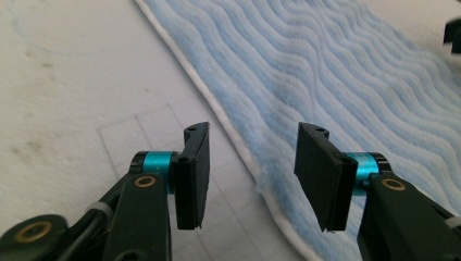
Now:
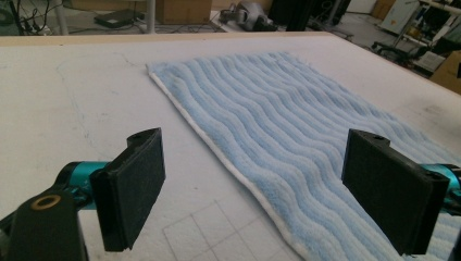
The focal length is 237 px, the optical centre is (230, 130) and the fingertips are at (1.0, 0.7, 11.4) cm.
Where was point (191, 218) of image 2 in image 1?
[136, 119]
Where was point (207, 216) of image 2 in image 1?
[155, 119]
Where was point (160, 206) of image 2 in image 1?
[98, 104]
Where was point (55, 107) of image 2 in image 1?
out of view
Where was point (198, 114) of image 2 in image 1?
[161, 10]
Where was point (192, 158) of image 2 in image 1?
[147, 57]
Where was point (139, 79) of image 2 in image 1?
out of view
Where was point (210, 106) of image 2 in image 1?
[178, 2]
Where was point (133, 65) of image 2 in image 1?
out of view
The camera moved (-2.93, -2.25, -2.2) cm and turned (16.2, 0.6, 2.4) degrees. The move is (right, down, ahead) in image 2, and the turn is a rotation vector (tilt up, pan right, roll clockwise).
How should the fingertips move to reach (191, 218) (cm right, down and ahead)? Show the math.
Match in image 1: (136, 119)
Lens distortion: small
With the camera's turn undone = (136, 119) rotated by (-16.2, -0.6, -2.4) degrees = (131, 191)
Disparity in x = 131 − 191 = -60 px
Pixels from centre = 131 − 230 = -99 px
Depth = (focal length × move right − pixels from centre × move ahead) ÷ disparity = (237 × (-2.93) − (-99) × (-2.2)) ÷ (-60) = (-694.41 − 217.8) ÷ (-60) = -912.21 ÷ (-60) = 15.2 cm
Right of the camera = (x − centre x) × depth ÷ focal length = (191 − 230) × 15.2 ÷ 237 = -2.5 cm
Down from the camera = (y − centre y) × depth ÷ focal length = (218 − 130) × 15.2 ÷ 237 = 5.6 cm
Offset = (right, down, depth) − fingertips = (-2.5, 5.6, 15.2) − (1.0, 0.7, 11.4) = (-3.5, 4.9, 3.8) cm
Between the fingers? no
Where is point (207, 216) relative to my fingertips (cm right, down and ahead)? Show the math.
Match in image 1: (155, 119)
Lens distortion: small
With the camera's turn undone = (155, 119) rotated by (-16.2, -0.6, -2.4) degrees = (151, 191)
Disparity in x = 151 − 207 = -56 px
Pixels from centre = 151 − 230 = -79 px
Depth = (focal length × move right − pixels from centre × move ahead) ÷ disparity = (237 × (-2.93) − (-79) × (-2.2)) ÷ (-56) = (-694.41 − 173.8) ÷ (-56) = -868.21 ÷ (-56) = 15.5 cm
Right of the camera = (x − centre x) × depth ÷ focal length = (207 − 230) × 15.5 ÷ 237 = -1.5 cm
Down from the camera = (y − centre y) × depth ÷ focal length = (216 − 130) × 15.5 ÷ 237 = 5.6 cm
Offset = (right, down, depth) − fingertips = (-1.5, 5.6, 15.5) − (1.0, 0.7, 11.4) = (-2.5, 4.9, 4.1) cm
Between the fingers? no
